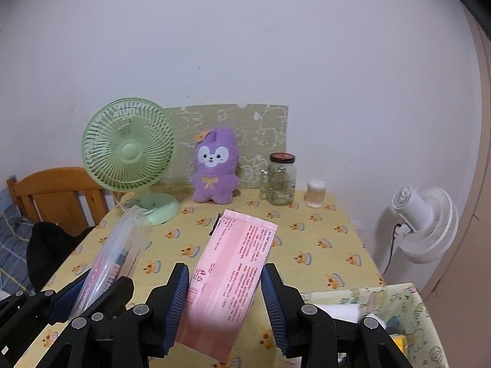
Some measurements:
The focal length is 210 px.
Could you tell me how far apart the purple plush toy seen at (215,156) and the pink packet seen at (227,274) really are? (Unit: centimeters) 50.1 centimeters
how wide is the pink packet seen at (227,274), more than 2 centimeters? yep
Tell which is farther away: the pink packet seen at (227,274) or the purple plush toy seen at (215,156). the purple plush toy
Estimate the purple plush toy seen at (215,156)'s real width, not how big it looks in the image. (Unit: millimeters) 117 millimeters
